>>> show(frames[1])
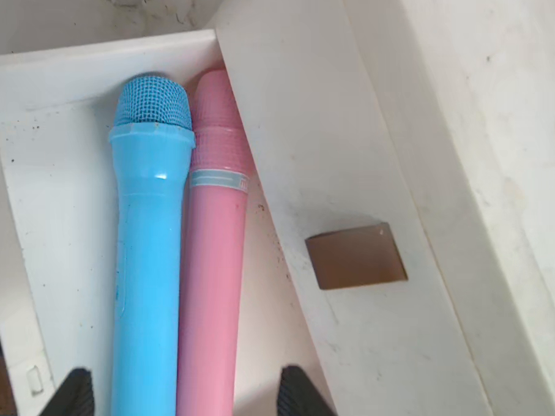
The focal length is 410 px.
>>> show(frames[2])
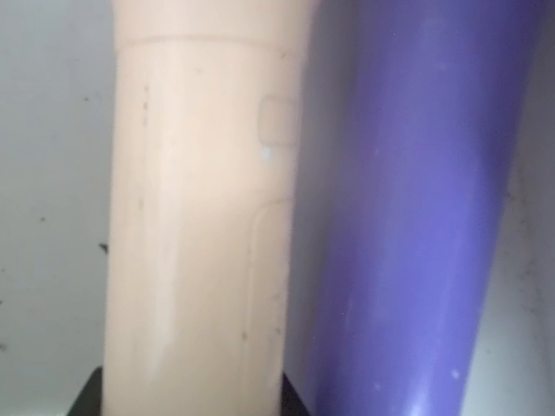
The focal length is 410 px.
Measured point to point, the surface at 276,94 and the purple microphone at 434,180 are 4.1 centimetres apart.
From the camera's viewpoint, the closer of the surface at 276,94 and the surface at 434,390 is the surface at 276,94.
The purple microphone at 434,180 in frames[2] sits 9.0 centimetres from the camera.
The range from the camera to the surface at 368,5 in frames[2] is 9.3 centimetres.
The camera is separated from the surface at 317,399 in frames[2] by 10.2 centimetres.
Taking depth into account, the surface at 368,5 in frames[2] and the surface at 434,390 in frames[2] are 7.7 centimetres apart.
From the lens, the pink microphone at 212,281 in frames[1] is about 23.0 centimetres away.
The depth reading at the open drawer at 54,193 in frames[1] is 21.0 centimetres.
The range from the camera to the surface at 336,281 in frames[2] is 10.0 centimetres.
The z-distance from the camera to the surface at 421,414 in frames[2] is 9.7 centimetres.
